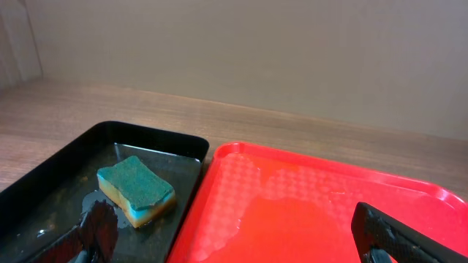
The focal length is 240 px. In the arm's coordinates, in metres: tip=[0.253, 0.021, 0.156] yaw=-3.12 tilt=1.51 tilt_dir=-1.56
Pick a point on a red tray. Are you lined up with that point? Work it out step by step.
Red tray: at (278, 196)
Going straight down, the gripper lands: below the image
Error right in the image ≈ 0.089 m
Error up in the image ≈ 0.186 m
Image right, in the arm's axes = (cos(yaw), sin(yaw)) = (cos(-3.12), sin(-3.12)) = (-1.000, -0.022)
Image up, in the arm's axes = (-sin(yaw), cos(yaw)) = (0.022, -1.000)
Move = error right × image right + error up × image up = 0.089 × (-1.000, -0.022) + 0.186 × (0.022, -1.000) = (-0.085, -0.188) m
Target = tip + move = (0.253, 0.021) + (-0.085, -0.188) = (0.168, -0.167) m
Length of the move = √((-0.085)² + (-0.188)²) = 0.206 m
Lined up (within 0.02 m)? 0.206 ≥ 0.02, so no
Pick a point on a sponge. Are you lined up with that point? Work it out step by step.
Sponge: at (134, 187)
Going straight down, the gripper lands: below the image
Error right in the image ≈ -0.101 m
Error up in the image ≈ 0.146 m
Image right, in the arm's axes = (cos(yaw), sin(yaw)) = (cos(-3.12), sin(-3.12)) = (-1.000, -0.022)
Image up, in the arm's axes = (-sin(yaw), cos(yaw)) = (0.022, -1.000)
Move = error right × image right + error up × image up = -0.101 × (-1.000, -0.022) + 0.146 × (0.022, -1.000) = (0.104, -0.144) m
Target = tip + move = (0.253, 0.021) + (0.104, -0.144) = (0.357, -0.123) m
Length of the move = √(0.104² + (-0.144)²) = 0.178 m
Lined up (within 0.02 m)? 0.178 ≥ 0.02, so no
